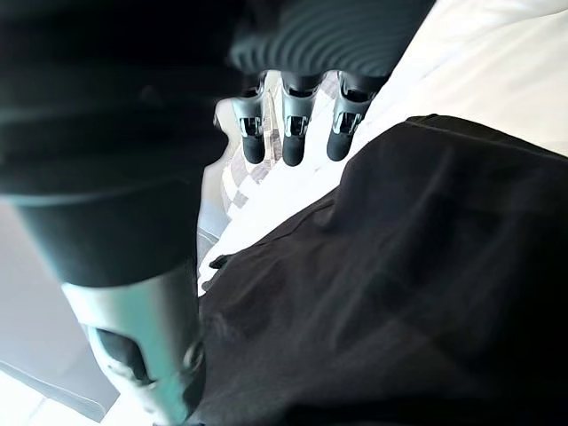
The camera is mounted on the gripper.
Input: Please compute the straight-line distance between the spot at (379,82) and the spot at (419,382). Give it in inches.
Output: ~4.9 inches
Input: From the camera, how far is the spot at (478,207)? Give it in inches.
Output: ~5.3 inches
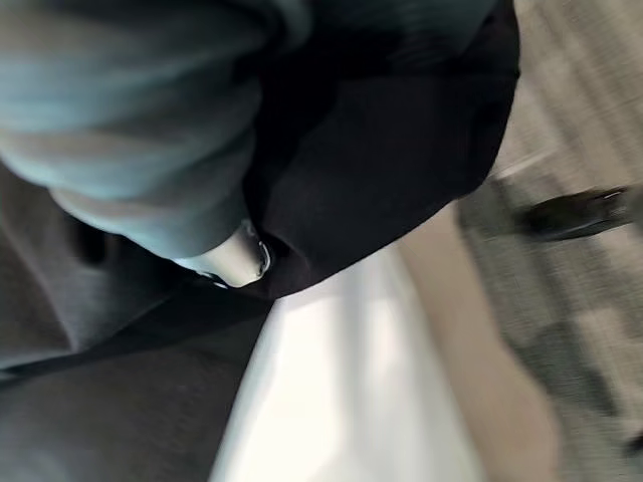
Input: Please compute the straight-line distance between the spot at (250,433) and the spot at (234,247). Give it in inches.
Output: ~2.6 inches
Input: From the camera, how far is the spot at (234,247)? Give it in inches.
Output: ~2.7 inches
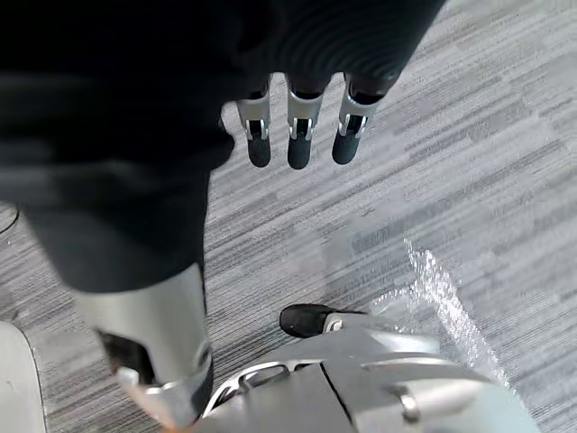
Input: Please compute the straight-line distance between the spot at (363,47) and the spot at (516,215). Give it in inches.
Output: ~23.3 inches
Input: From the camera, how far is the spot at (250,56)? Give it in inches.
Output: ~2.2 inches
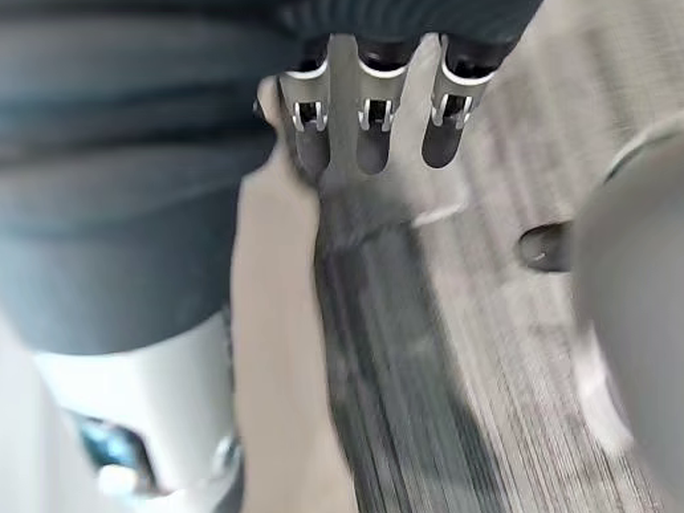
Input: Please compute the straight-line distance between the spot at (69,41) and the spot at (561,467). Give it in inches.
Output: ~23.4 inches
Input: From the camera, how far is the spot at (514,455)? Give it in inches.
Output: ~19.7 inches
